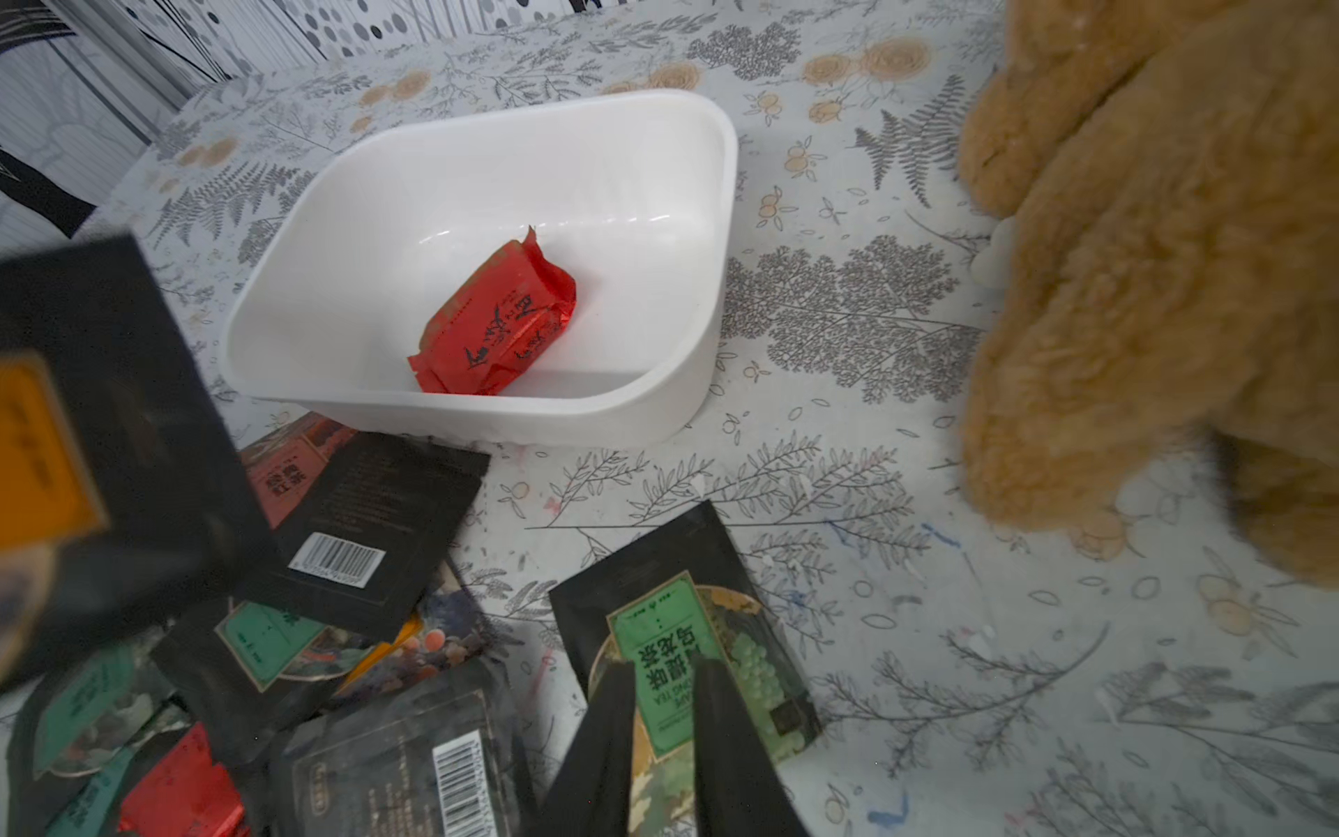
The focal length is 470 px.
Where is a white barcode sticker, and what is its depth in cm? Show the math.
Location: (337, 559)
Edge pixels: (299, 549), (374, 570)
Size in the image = sqrt((374 - 299)**2 + (570 - 549)**2) = 78 px
True size ~ 3.5 cm
Depth = focal length * true size / size in the image = 470 * 3.5 / 78 = 21.1 cm
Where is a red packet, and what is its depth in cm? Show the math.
Location: (499, 321)
Edge pixels: (457, 290), (533, 361)
Size in the image = sqrt((533 - 457)**2 + (361 - 290)**2) = 104 px
True size ~ 6.0 cm
Depth = focal length * true size / size in the image = 470 * 6.0 / 104 = 27.1 cm
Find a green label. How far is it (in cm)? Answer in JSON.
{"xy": [267, 635], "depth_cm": 19.1}
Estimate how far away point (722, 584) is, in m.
0.19
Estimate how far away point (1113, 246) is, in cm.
10.9
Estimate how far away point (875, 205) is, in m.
0.25
